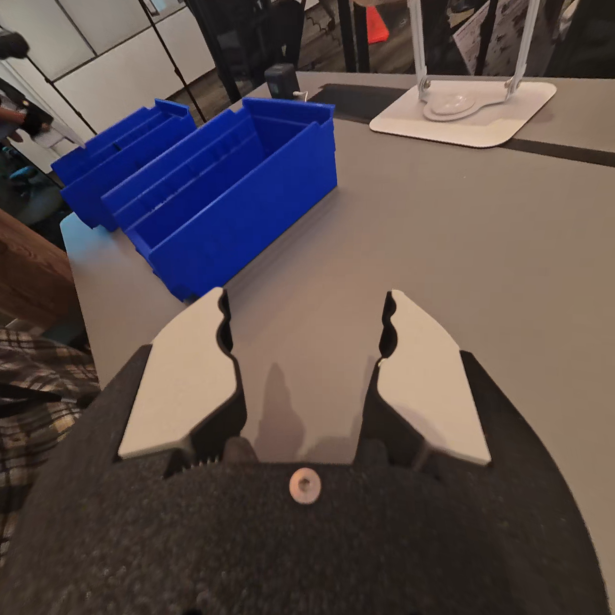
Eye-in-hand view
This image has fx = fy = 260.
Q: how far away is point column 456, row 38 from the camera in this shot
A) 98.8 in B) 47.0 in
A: B)
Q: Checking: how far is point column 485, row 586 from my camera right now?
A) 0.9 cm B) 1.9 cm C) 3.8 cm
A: C)
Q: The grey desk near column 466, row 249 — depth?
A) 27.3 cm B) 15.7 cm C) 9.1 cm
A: A)
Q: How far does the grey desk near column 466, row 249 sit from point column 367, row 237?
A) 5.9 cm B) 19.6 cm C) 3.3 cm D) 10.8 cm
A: D)
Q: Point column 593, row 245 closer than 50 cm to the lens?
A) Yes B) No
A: A)
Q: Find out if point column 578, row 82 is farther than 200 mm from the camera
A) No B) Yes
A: B)
